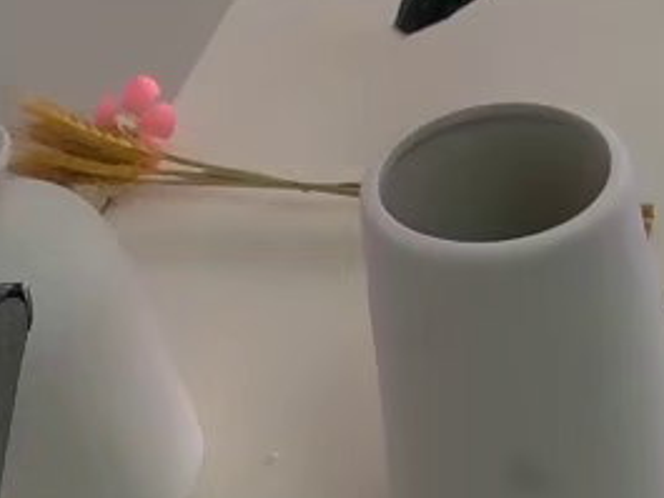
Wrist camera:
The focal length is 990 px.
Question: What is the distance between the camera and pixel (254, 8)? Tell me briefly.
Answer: Its depth is about 62.2 centimetres.

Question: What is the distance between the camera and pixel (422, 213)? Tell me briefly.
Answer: Its depth is about 23.3 centimetres.

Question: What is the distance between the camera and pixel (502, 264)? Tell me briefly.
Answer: Its depth is about 19.1 centimetres.

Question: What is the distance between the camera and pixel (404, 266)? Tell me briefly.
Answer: Its depth is about 20.0 centimetres.

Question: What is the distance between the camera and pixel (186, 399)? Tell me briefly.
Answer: Its depth is about 34.5 centimetres.

